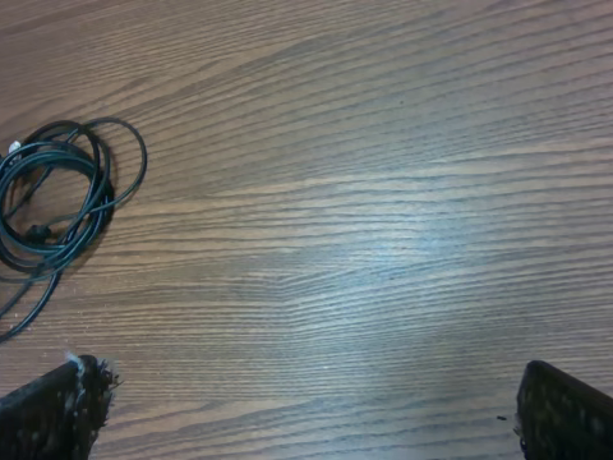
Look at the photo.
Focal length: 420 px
Aligning the TCP with the coil at column 44, row 206 requires a shift to the left.
The fingertips would draw level with the coil at column 44, row 206 after a forward move of two hundred eighty-four millimetres.
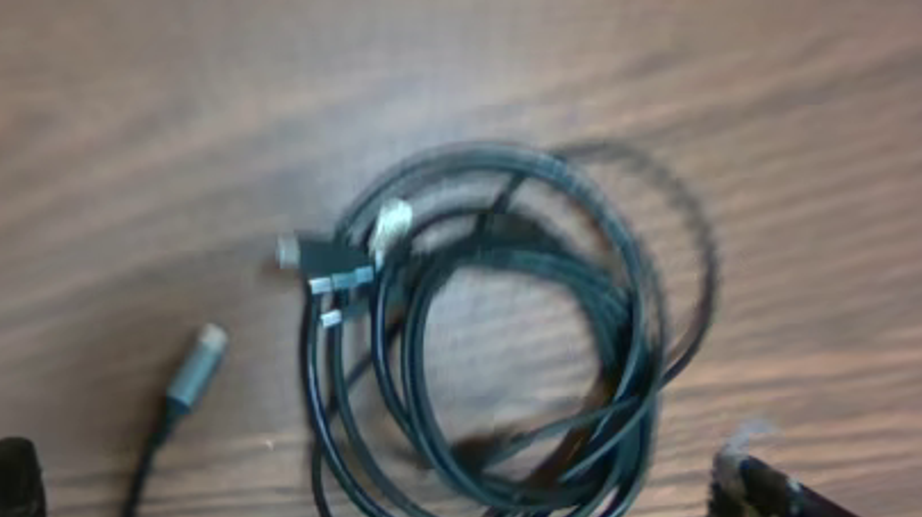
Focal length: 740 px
Aligning the TCP with the coil at column 488, row 349 requires a shift to the right.
The fingertips would draw level with the coil at column 488, row 349 after a forward move of one hundred forty-nine millimetres.
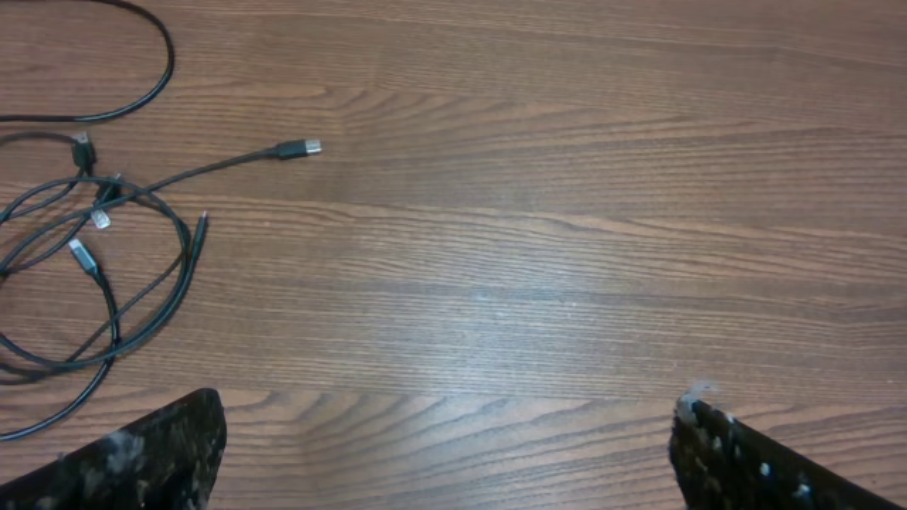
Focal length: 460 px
Aligning the TCP with the silver plug at column 296, row 146 requires a shift to the left.
The fingertips would draw level with the silver plug at column 296, row 146 after a forward move of three hundred forty-four millimetres.
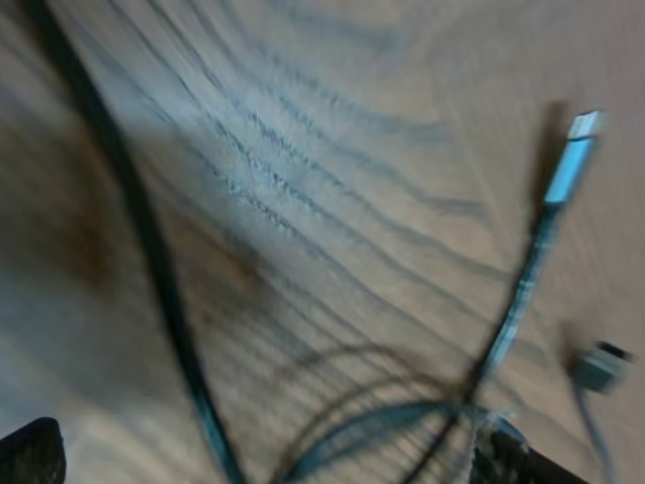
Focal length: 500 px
Aligning the TCP with the silver-tipped plug at column 571, row 145 requires a shift to the right.
The fingertips would draw level with the silver-tipped plug at column 571, row 145 after a forward move of one hundred four millimetres.
